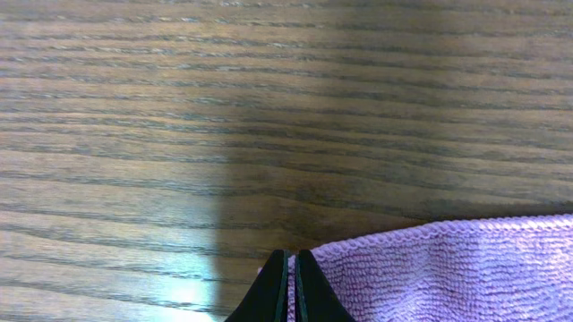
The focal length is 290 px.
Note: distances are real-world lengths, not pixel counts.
how far apart point column 179, row 278 and point column 340, row 209
Use a full sentence.
Point column 340, row 209 lies at a distance from point column 179, row 278 of about 2.5 in.

Estimate the camera's range to point column 238, row 76. Use a full sentence.
The camera is separated from point column 238, row 76 by 4.0 in.

Find the real distance, not the image one, between point column 238, row 76 and point column 48, row 191. Use a full sentence.
The Euclidean distance from point column 238, row 76 to point column 48, row 191 measures 3.2 in.

If I'm looking through this camera, how far away is point column 48, row 191? Use a full sentence.
From where the picture was taken, point column 48, row 191 is about 4.1 in away.

Work out how far point column 340, row 209 is from the camera's viewpoint. Use a full sentence.
The distance between the lens and point column 340, row 209 is 4.0 in.

